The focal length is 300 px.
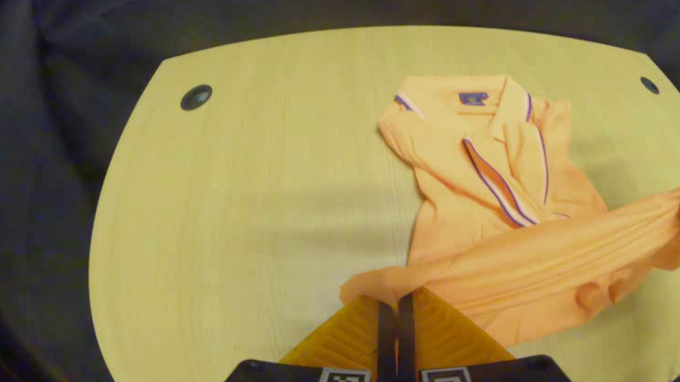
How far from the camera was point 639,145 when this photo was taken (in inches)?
11.27

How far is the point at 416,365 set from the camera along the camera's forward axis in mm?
76

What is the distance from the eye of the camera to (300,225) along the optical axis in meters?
0.322

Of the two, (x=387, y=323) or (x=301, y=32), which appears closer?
(x=387, y=323)

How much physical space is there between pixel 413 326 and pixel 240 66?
0.543 m

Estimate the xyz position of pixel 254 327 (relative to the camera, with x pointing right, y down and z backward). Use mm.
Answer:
(-96, 163, -273)

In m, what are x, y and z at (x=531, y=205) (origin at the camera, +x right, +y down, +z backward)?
(0.195, 0.022, -0.258)

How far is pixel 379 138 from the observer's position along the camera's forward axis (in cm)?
36.5

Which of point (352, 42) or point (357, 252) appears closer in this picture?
point (357, 252)

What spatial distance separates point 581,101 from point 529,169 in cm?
24.0

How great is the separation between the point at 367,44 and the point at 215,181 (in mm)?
366

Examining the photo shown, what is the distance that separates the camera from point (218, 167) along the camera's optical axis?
1.279 ft

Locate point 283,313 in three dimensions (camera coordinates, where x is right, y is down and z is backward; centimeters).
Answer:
(-6.3, 14.3, -27.7)

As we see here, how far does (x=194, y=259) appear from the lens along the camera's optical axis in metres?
0.332

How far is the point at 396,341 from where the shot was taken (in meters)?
0.092

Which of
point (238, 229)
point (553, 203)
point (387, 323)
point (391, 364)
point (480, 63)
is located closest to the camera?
point (391, 364)

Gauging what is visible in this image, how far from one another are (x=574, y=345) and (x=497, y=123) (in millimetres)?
316

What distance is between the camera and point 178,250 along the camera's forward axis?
1.118ft

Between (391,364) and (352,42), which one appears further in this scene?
(352,42)

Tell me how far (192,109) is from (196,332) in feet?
1.281

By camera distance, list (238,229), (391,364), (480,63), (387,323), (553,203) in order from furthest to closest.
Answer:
(480,63) > (238,229) > (553,203) > (387,323) > (391,364)

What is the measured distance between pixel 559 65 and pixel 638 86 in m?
0.229

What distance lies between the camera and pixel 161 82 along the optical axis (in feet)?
1.670
